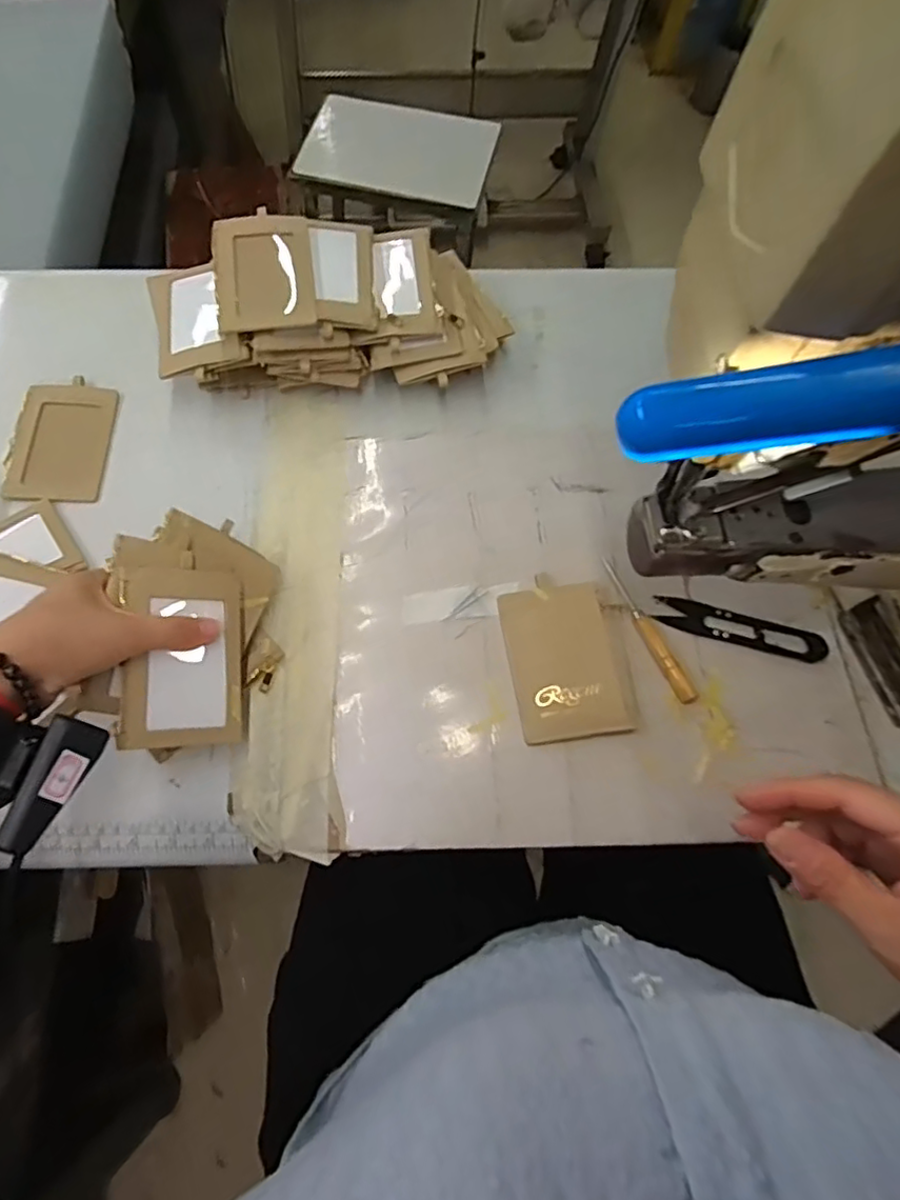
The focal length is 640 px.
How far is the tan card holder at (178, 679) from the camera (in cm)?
40.0
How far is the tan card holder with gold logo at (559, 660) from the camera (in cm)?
45.5
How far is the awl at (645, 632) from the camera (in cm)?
46.4
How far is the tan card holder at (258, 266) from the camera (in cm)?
49.2
